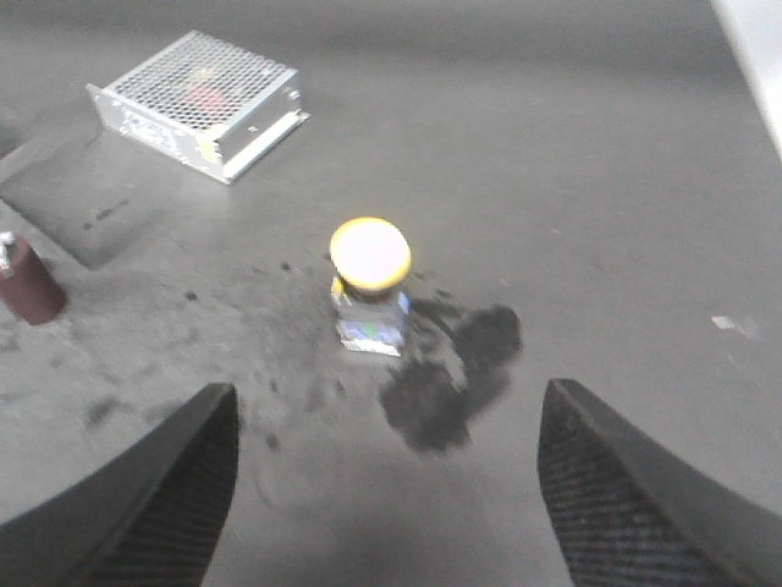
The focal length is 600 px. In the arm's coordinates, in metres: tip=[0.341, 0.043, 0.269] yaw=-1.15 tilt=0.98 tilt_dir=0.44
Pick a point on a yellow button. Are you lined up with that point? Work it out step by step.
Yellow button: pixel (370, 251)
Going straight down, the gripper lands at: (385, 583)
Error right in the picture ≈ -0.010 m
Error up in the picture ≈ 0.141 m
Picture right, in the arm's axes = (cos(yaw), sin(yaw)) = (cos(-1.15), sin(-1.15)) = (0.408, -0.913)
Picture up, in the arm's axes = (-sin(yaw), cos(yaw)) = (0.913, 0.408)
Move = error right × picture right + error up × picture up = -0.010 × (0.408, -0.913) + 0.141 × (0.913, 0.408) = (0.125, 0.067) m
Goal = tip + move = (0.341, 0.043) + (0.125, 0.067) = (0.466, 0.110) m
Length of the move = √(0.125² + 0.067²) = 0.142 m
Lined up (within 0.02 m)? 0.142 ≥ 0.02, so no
